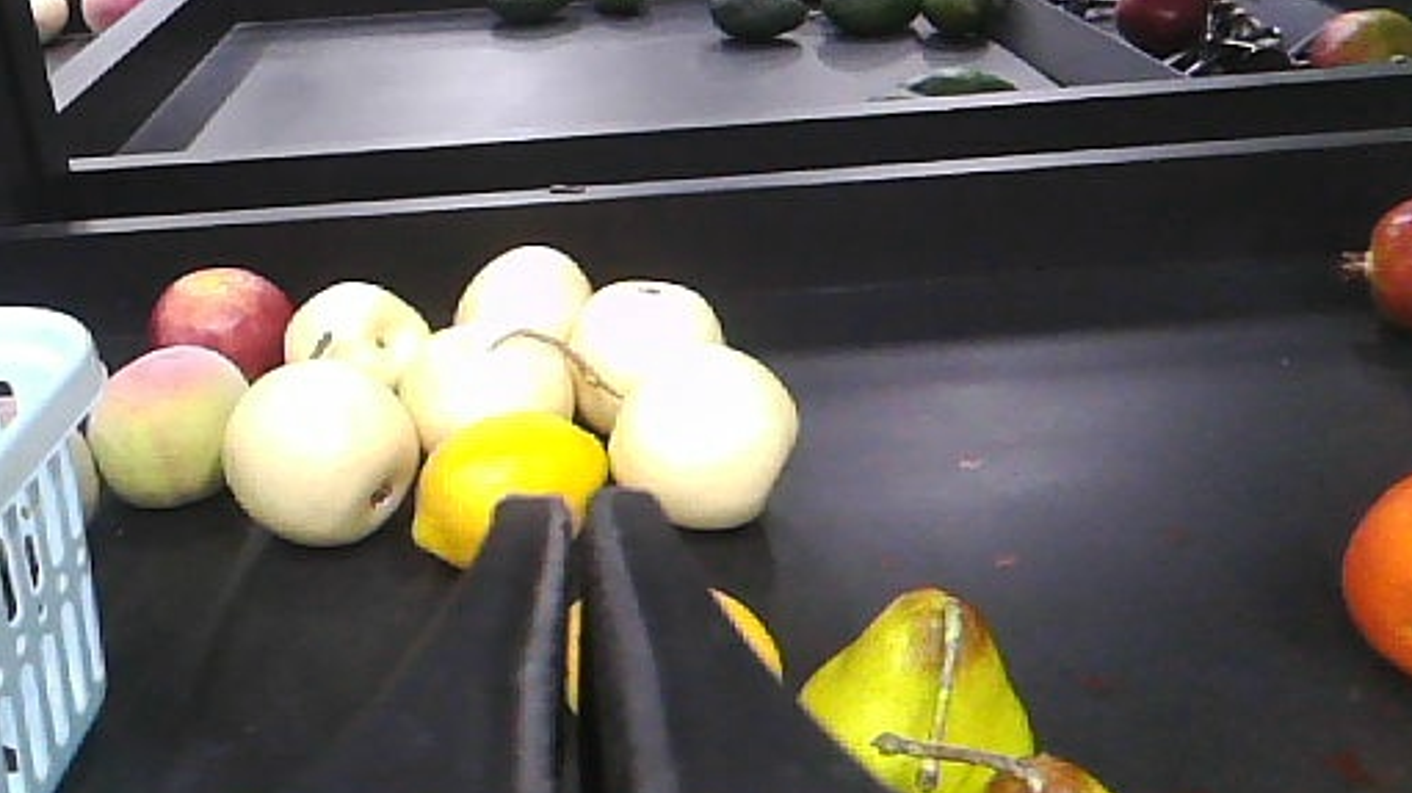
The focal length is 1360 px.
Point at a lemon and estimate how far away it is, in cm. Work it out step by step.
Pixel: (495, 460)
Edge pixels: (411, 520), (597, 440)
Span in the image = √((597 - 411)² + (520 - 440)²) = 202 px
True span ≈ 8.7 cm
Depth = focal length × true span / span in the image = 1360 × 8.7 / 202 = 58.6 cm
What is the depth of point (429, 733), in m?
0.08
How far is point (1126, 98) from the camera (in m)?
0.91
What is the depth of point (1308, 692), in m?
0.49
